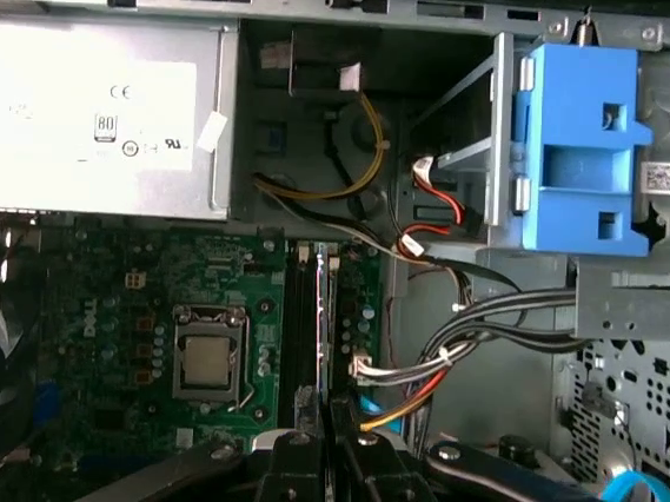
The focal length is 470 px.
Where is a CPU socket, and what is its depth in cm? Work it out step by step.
Pixel: (209, 331)
Opposite edges: (208, 402), (210, 307)
Apparent span = √((210 - 208)² + (402 - 307)²) = 95 px
Actual span ≈ 6.6 cm
Depth = focal length × actual span / apparent span = 470 × 6.6 / 95 = 32.7 cm
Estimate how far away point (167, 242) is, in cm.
32.8
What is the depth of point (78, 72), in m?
0.186
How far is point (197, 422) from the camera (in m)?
0.325
